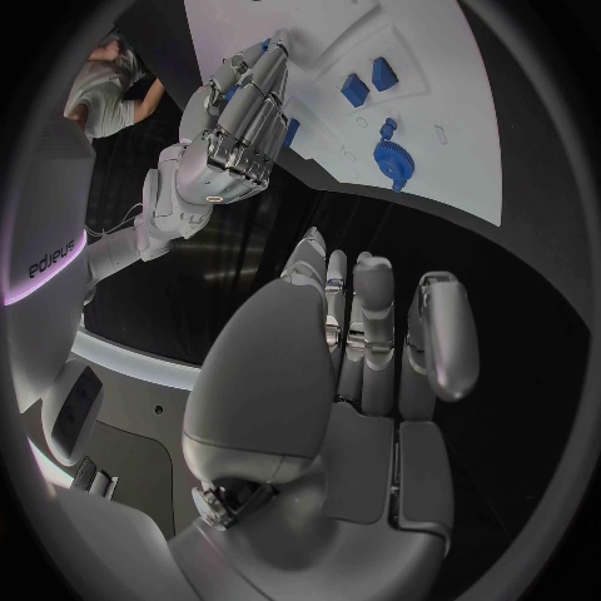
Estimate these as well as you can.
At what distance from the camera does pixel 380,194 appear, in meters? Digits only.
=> 0.323
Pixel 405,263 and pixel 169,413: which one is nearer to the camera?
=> pixel 405,263
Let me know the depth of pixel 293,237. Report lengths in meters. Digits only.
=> 0.981
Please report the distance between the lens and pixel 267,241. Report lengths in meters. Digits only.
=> 0.949
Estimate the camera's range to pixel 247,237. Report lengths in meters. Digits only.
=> 0.905
